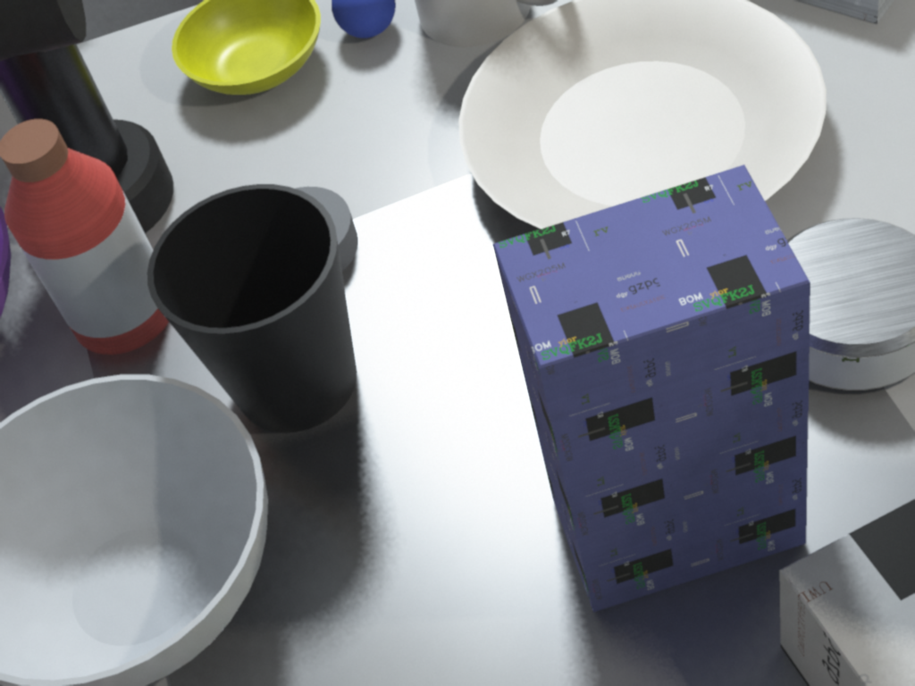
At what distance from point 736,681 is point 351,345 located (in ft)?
0.819

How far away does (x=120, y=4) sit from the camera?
252.8 centimetres

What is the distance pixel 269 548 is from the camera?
2.349 ft

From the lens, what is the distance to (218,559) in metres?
0.710

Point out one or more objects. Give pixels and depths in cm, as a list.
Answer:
- cup (253, 280): 76.1 cm
- bottle (80, 238): 74.0 cm

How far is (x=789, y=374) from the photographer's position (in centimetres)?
56.4

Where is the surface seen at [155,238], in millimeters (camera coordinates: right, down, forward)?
(-174, -60, 860)

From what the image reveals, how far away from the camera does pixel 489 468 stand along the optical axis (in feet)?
2.368

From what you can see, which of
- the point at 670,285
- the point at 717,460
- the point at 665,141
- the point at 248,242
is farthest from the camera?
the point at 665,141

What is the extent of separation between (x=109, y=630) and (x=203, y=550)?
5.6 centimetres

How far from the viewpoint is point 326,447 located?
2.449 feet

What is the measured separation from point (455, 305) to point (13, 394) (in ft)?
0.798

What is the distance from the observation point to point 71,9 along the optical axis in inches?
29.93

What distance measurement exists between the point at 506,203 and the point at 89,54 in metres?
0.340

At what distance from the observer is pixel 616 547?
2.058 feet

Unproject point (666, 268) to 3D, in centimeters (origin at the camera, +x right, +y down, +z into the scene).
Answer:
(7.5, -2.7, 53.9)

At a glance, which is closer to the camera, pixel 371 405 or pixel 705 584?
pixel 705 584
